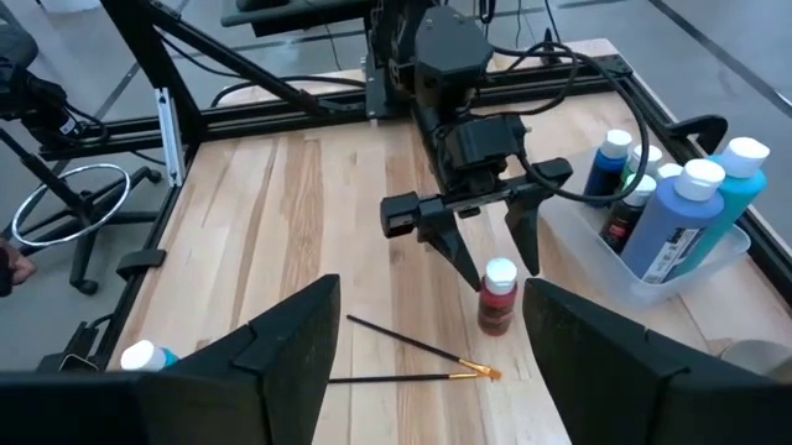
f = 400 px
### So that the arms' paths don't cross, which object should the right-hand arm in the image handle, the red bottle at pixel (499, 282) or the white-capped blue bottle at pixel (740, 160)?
the white-capped blue bottle

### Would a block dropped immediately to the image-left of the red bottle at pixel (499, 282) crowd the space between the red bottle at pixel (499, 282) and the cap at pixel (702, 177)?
no

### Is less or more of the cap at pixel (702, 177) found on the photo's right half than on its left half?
more

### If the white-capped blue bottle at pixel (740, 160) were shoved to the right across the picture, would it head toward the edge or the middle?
the edge

